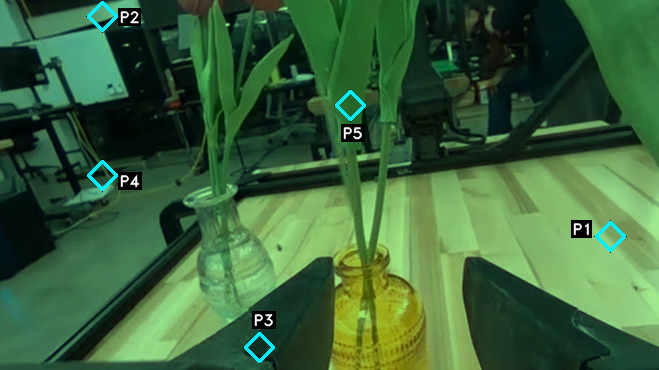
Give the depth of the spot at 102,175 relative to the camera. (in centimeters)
509.2 cm
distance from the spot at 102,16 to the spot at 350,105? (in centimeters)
583.1 cm
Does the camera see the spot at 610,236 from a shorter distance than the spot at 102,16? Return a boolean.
true
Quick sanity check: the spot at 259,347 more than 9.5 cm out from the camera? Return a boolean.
false
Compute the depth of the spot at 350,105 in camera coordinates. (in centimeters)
17.3 cm
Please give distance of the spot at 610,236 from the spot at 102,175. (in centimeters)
551.7 cm
